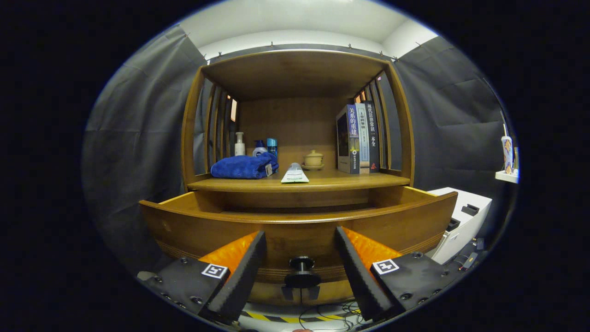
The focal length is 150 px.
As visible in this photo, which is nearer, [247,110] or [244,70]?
[244,70]

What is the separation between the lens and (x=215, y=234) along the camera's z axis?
0.488 feet

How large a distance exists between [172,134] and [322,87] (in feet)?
3.085

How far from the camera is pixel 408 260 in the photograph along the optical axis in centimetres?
5.8

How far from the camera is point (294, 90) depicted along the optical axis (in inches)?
21.23

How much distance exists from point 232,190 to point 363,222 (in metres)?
0.270

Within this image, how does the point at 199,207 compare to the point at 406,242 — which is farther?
the point at 199,207

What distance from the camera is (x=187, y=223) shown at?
0.148 metres

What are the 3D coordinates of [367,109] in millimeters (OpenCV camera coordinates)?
(228, -240, 425)

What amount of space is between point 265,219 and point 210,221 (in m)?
0.070

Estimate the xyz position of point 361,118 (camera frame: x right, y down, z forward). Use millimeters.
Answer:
(197, -194, 423)

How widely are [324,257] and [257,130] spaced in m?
0.624

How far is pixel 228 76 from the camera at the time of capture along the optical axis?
36.2 centimetres

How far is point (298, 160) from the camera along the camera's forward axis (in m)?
0.651

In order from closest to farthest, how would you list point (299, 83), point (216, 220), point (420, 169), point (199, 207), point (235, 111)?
point (216, 220), point (199, 207), point (299, 83), point (235, 111), point (420, 169)

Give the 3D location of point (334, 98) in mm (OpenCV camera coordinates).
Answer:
(167, -394, 614)

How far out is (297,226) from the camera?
0.484 ft

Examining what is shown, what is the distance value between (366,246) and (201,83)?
54.1 centimetres

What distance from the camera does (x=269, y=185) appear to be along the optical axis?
328 millimetres

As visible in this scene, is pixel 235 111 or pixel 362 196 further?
pixel 235 111

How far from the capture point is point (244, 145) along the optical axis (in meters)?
0.612

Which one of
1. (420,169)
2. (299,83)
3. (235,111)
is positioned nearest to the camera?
(299,83)

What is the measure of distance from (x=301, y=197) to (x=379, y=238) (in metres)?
0.348
